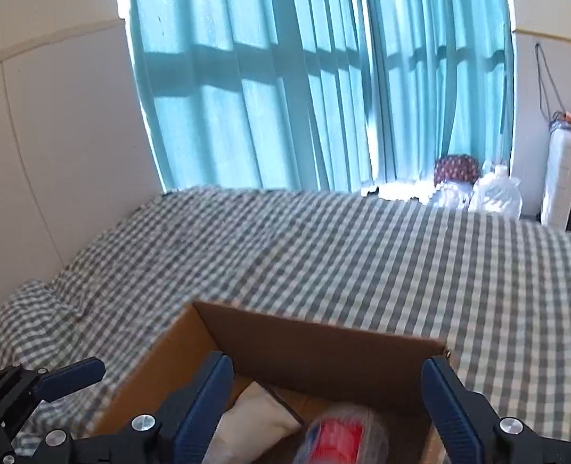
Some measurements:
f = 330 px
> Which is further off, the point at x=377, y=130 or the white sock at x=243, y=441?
point at x=377, y=130
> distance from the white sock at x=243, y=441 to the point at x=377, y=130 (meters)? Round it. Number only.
2.1
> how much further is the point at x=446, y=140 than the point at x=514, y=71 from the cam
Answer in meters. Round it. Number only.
0.5
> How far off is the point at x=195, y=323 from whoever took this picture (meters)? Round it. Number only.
0.3
